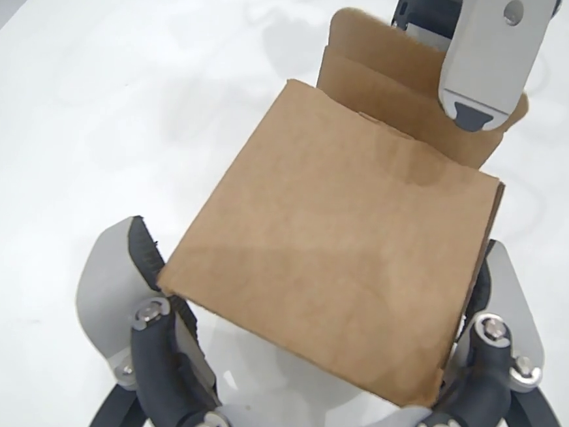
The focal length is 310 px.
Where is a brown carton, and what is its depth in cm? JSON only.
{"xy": [340, 239], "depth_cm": 9.3}
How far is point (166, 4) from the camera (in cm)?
21.9
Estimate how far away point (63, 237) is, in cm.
16.0
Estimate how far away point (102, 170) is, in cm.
17.4
